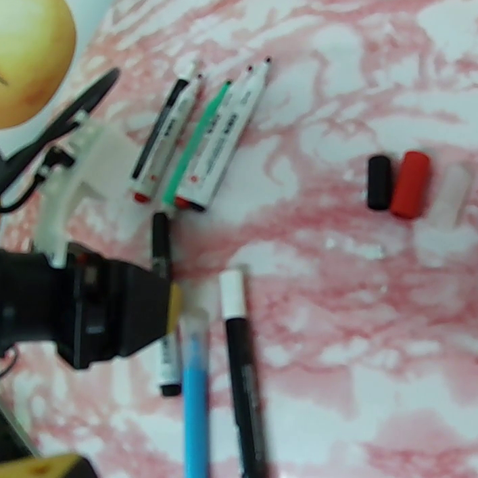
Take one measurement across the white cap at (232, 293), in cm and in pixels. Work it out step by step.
Physical size: about 3.2 cm
Endpoints: (230, 268), (234, 318)
Apparent size = sqrt((234 - 230)^2 + (318 - 268)^2) = 50 px
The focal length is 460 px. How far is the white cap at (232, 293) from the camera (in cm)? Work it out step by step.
Distance from the camera = focal length * physical size / apparent size = 460 * 3.2 / 50 = 29.4 cm
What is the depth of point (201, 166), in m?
0.331
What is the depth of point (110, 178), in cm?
25.8
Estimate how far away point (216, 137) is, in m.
0.332
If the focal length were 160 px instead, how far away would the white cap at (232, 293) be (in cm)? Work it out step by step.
Distance from the camera = focal length * physical size / apparent size = 160 * 3.2 / 50 = 10.2 cm
